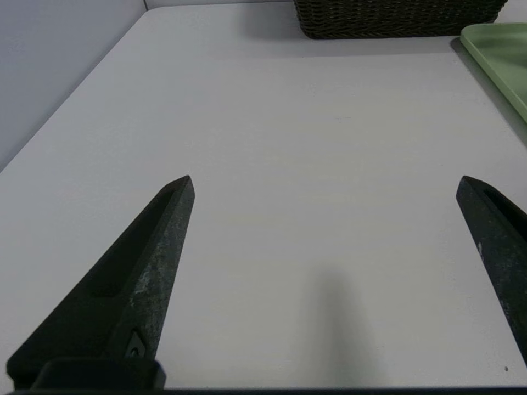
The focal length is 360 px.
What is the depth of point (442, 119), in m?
0.308
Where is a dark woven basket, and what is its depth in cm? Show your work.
Position in the image: (333, 18)
Edges: (298, 19), (494, 19)
Size in the image = 494 - 298 = 196 px
Physical size ~ 22.7 cm
Distance from the camera = focal length * physical size / size in the image = 360 * 22.7 / 196 = 41.7 cm
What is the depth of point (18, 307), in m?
0.199
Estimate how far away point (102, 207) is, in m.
0.251
